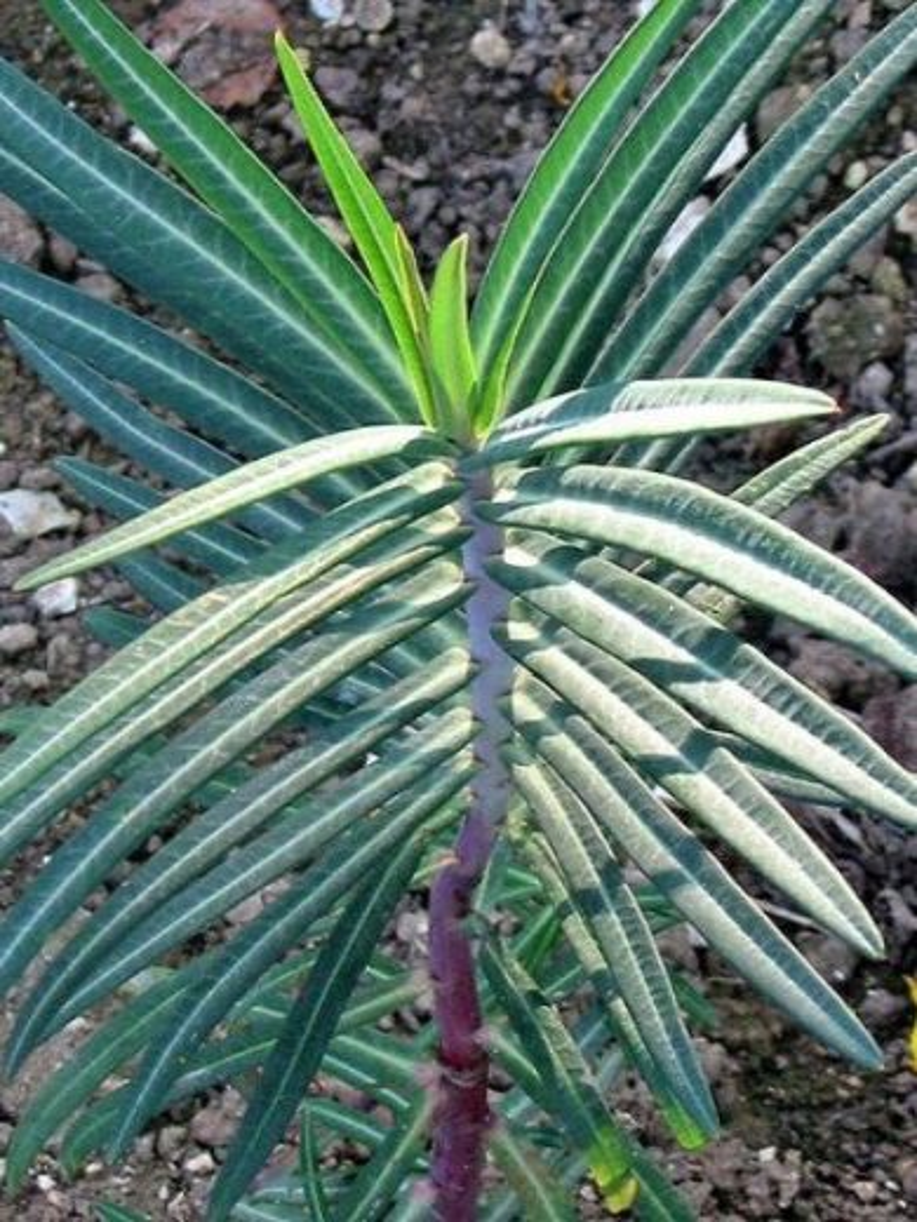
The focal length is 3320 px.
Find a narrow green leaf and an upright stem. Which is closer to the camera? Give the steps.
Narrow green leaf: at (224, 840), depth ≈ 64.6 cm
Upright stem: at (459, 894), depth ≈ 74.0 cm
Comparison: 64.6 < 74.0
Closer: narrow green leaf
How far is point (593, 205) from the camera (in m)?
0.665
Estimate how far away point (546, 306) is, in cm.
67.0
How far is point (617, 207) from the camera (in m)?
0.665
